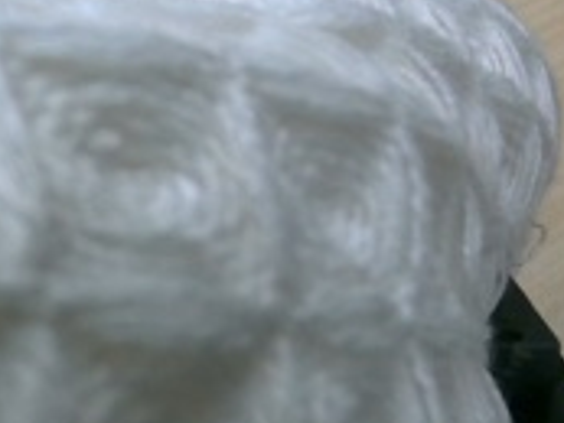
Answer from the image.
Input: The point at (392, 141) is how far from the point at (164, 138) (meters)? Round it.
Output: Approximately 0.02 m.
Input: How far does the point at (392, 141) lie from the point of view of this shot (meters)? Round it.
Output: Maybe 0.07 m.
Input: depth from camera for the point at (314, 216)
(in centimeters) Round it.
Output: The camera is 6 cm from the point at (314, 216).
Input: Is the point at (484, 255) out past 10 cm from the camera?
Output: No.
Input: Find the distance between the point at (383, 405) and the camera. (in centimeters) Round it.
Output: I'd say 6 cm.
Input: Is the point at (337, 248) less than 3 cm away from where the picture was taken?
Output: No.
